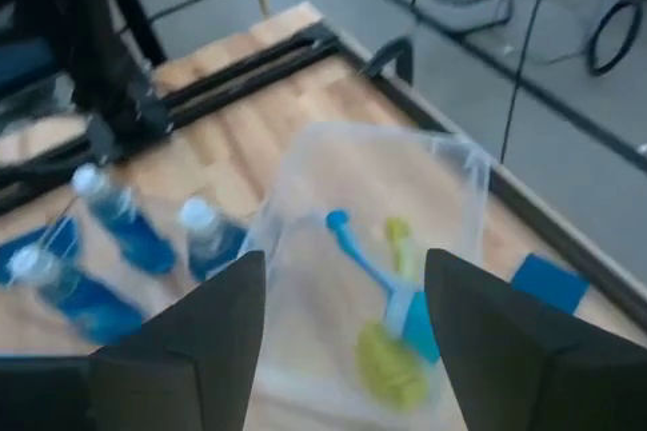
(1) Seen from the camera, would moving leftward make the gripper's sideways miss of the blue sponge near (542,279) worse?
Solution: Yes
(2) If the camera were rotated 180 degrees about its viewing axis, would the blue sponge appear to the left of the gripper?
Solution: Yes
